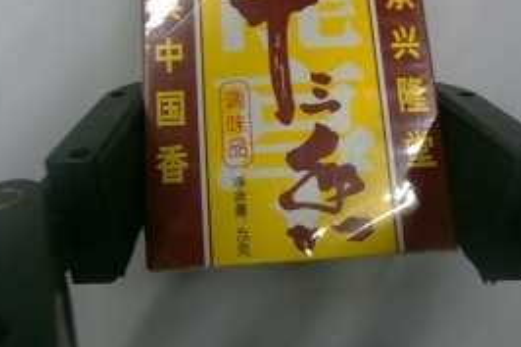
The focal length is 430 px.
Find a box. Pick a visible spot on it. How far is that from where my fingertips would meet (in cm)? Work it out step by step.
Where the fingertips would meet: at (279, 113), depth ≈ 10.8 cm
Box: at (296, 157), depth ≈ 7.6 cm
Ahead = object depth - fingertip depth = 7.6 - 10.8 = -3.2 cm
Right of the fingertips ≈ 0.2 cm
Down from the fingertips ≈ 0.9 cm
Distance = sqrt(ahead^2 + right^2 + down^2) = sqrt((-3.2)^2 + 0.2^2 + 0.9^2) = 3.3 cm
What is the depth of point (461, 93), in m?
0.084
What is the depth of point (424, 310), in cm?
10.1
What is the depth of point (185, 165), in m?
0.076
